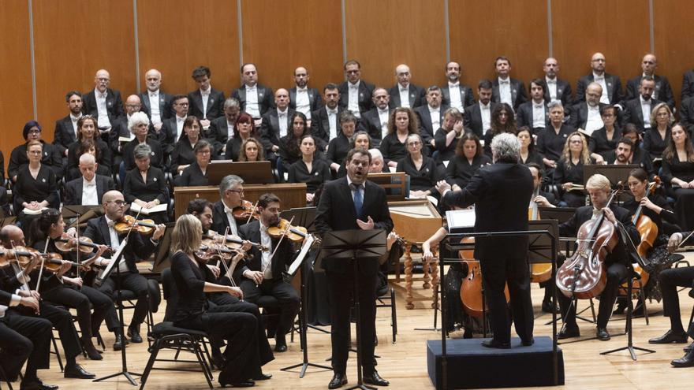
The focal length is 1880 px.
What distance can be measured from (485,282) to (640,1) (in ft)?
46.9

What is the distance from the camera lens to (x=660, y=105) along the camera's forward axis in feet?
65.3

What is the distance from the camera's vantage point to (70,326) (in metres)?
11.4

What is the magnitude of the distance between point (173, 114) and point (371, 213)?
35.9 feet

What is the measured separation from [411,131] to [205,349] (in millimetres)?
8956

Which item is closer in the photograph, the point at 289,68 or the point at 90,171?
the point at 90,171

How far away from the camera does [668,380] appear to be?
10.2 meters

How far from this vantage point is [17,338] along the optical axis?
10094mm

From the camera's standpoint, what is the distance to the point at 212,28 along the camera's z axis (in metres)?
23.3

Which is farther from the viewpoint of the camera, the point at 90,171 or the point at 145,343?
the point at 90,171

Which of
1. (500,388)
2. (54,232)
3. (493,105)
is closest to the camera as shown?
(500,388)

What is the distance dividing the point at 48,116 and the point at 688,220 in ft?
27.3

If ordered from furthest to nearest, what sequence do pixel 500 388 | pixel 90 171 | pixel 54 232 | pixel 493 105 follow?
pixel 493 105 > pixel 90 171 > pixel 54 232 > pixel 500 388

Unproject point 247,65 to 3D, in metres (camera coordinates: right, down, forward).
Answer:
(-1.17, -1.52, 22.05)

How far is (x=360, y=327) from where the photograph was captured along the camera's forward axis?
10242 mm

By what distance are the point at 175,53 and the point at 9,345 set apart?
13.4m

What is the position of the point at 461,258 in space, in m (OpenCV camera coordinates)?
(0.75, 0.41, 12.23)

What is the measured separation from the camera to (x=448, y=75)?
2241 centimetres

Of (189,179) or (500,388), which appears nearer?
(500,388)

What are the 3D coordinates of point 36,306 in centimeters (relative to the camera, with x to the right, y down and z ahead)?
(-171, 61, 1036)

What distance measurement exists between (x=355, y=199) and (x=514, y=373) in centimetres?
141

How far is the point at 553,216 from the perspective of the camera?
44.7ft

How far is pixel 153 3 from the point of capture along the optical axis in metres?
23.2
